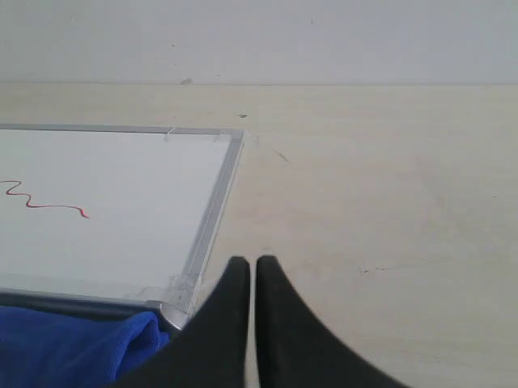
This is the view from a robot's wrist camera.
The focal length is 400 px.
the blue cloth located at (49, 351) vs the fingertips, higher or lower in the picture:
lower
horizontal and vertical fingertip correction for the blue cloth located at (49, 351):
left by 138 millimetres / down by 132 millimetres
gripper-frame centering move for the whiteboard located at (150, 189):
left by 117 millimetres / down by 97 millimetres
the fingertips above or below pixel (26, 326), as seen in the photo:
above
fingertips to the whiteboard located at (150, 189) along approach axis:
314 millimetres
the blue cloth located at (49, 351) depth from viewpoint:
270 millimetres
